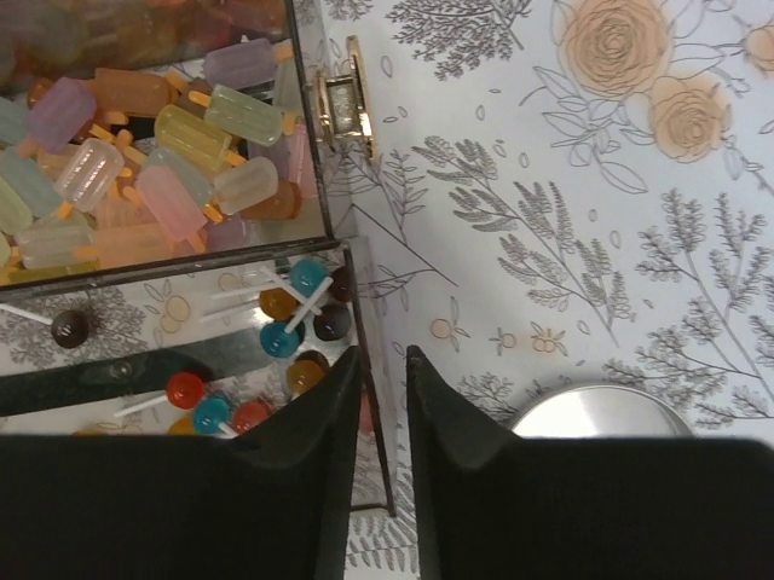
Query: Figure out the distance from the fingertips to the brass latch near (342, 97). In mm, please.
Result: about 82 mm
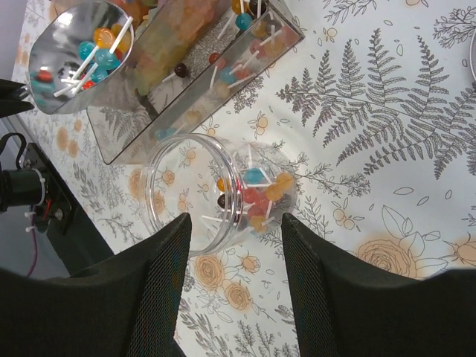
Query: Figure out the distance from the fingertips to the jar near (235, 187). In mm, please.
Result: about 31 mm
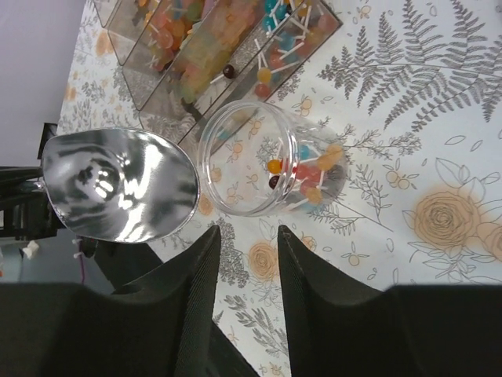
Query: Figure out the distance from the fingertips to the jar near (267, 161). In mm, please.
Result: about 182 mm
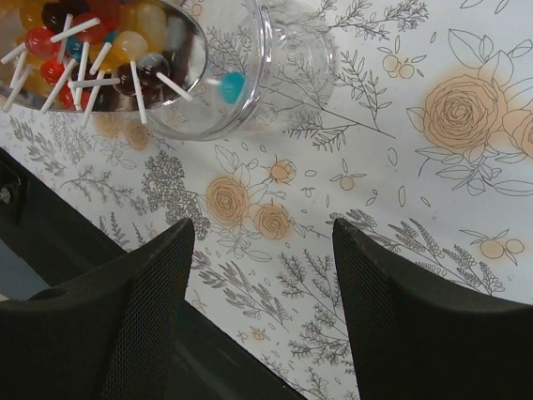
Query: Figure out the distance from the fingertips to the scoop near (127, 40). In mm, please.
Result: about 102 mm
